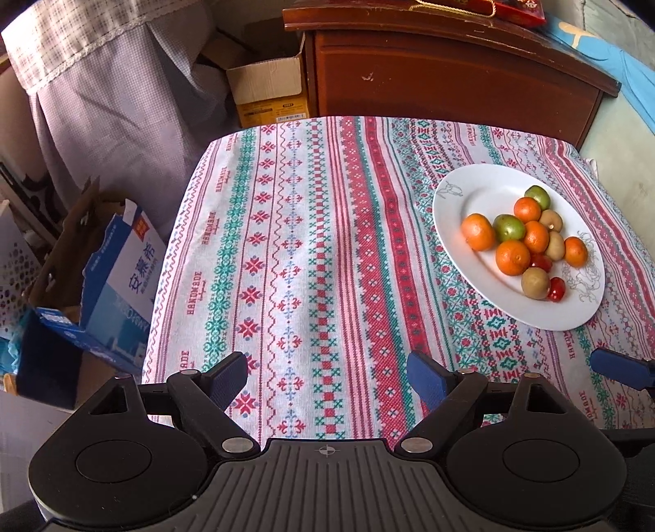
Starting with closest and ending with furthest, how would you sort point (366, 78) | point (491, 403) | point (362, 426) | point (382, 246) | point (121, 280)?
1. point (491, 403)
2. point (362, 426)
3. point (382, 246)
4. point (366, 78)
5. point (121, 280)

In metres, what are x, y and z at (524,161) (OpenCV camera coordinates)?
(0.267, -0.167, 0.331)

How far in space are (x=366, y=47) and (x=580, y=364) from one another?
1.302ft

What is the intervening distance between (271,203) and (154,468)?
276 millimetres

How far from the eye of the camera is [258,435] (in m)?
0.180

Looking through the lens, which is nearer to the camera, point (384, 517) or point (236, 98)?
point (384, 517)

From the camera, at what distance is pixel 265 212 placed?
0.942 ft

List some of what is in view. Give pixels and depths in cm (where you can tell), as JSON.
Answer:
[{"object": "blue carton", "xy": [107, 282], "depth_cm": 36.6}, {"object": "plate", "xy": [462, 213]}]

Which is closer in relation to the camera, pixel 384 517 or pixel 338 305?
pixel 384 517

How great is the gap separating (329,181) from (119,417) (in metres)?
0.291

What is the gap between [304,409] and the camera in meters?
0.190

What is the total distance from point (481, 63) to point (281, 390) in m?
0.422

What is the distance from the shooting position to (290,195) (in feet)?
0.984

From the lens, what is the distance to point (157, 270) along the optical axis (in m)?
0.503

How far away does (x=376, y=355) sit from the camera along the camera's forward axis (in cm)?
20.9

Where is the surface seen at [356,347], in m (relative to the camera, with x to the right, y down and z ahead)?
(0.020, 0.046, 0.214)

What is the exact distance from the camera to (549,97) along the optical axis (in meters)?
0.290

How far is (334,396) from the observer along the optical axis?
195 mm
